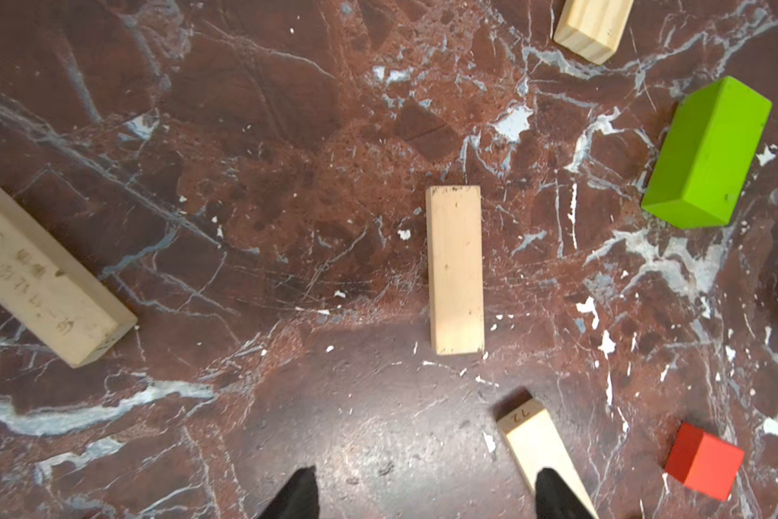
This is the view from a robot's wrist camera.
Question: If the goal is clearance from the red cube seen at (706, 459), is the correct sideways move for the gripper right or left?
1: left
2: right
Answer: 1: left

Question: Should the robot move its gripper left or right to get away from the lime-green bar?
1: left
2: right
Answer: 1: left

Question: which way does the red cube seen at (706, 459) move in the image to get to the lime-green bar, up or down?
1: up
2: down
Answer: 1: up

